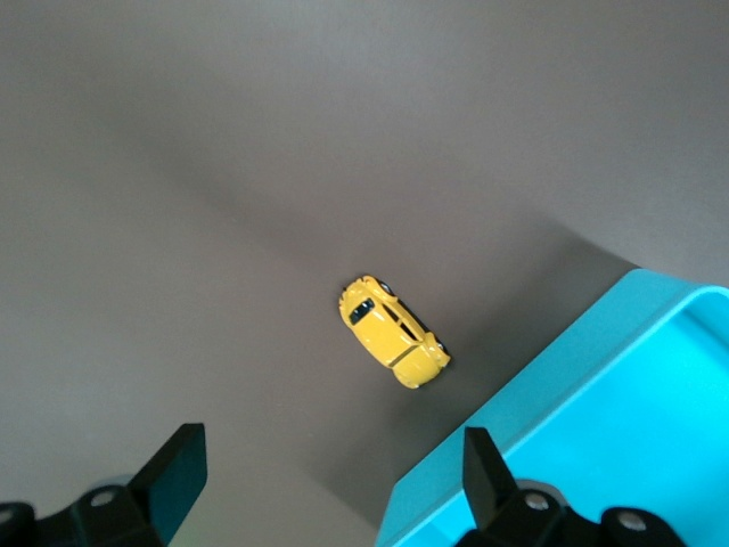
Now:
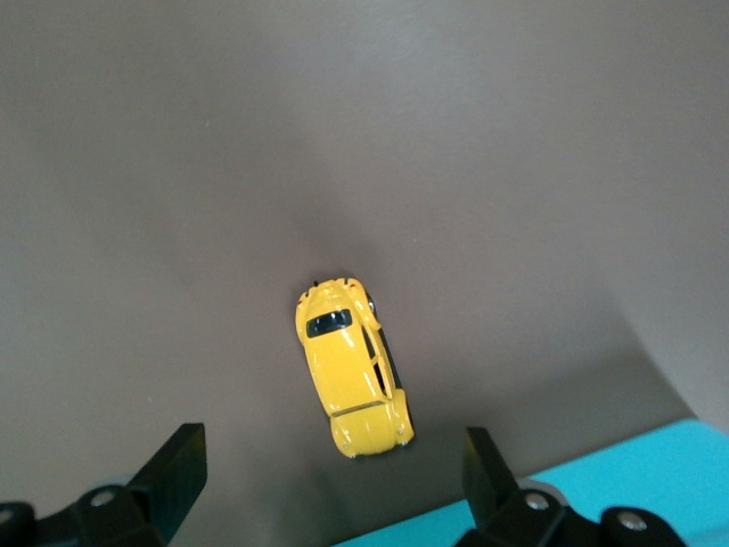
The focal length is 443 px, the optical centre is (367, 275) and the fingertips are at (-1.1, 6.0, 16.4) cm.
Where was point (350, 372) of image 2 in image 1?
[389, 335]
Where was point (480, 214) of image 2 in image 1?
[429, 195]
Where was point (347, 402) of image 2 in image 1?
[395, 355]
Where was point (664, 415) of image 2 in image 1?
[614, 274]
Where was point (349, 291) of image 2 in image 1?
[366, 285]
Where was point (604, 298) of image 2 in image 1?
[535, 213]
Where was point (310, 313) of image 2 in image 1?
[348, 310]
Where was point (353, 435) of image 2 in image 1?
[410, 374]
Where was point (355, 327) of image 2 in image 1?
[378, 307]
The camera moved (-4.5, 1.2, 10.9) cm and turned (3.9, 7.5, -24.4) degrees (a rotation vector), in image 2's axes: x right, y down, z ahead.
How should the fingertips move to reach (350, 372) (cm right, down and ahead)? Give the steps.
In image 1: (389, 335)
Lens distortion: small
Without the rotation = (389, 335) rotated by (-3.9, -7.5, 24.4) degrees = (299, 357)
Parallax in x = 299 - 350 = -51 px
Pixels from centre = 299 - 367 = -68 px
Depth = (focal length * move right - pixels from centre * move ahead) / parallax = (443 * (-4.5) - (-68) * 10.9) / (-51) = (-1993.5 - (-741.2)) / (-51) = -1252.3 / (-51) = 24.6 cm
Right of the camera = (x - centre x) * depth / focal length = (350 - 367) * 24.6 / 443 = -0.9 cm
Down from the camera = (y - centre y) * depth / focal length = (372 - 275) * 24.6 / 443 = 5.4 cm
Offset = (right, down, depth) - fingertips = (-0.9, 5.4, 24.6) - (-1.1, 6.0, 16.4) = (0.2, -0.6, 8.2) cm
Between the fingers? no
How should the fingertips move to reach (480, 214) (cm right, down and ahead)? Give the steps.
In image 1: (429, 195)
Lens distortion: small
Without the rotation = (429, 195) rotated by (-3.9, -7.5, 24.4) degrees = (393, 246)
Parallax in x = 393 - 480 = -87 px
Pixels from centre = 393 - 367 = 26 px
Depth = (focal length * move right - pixels from centre * move ahead) / parallax = (443 * (-4.5) - 26 * 10.9) / (-87) = (-1993.5 - 283.4) / (-87) = -2276.9 / (-87) = 26.2 cm
Right of the camera = (x - centre x) * depth / focal length = (480 - 367) * 26.2 / 443 = 6.7 cm
Down from the camera = (y - centre y) * depth / focal length = (214 - 275) * 26.2 / 443 = -3.6 cm
Offset = (right, down, depth) - fingertips = (6.7, -3.6, 26.2) - (-1.1, 6.0, 16.4) = (7.8, -9.6, 9.8) cm
Between the fingers? no
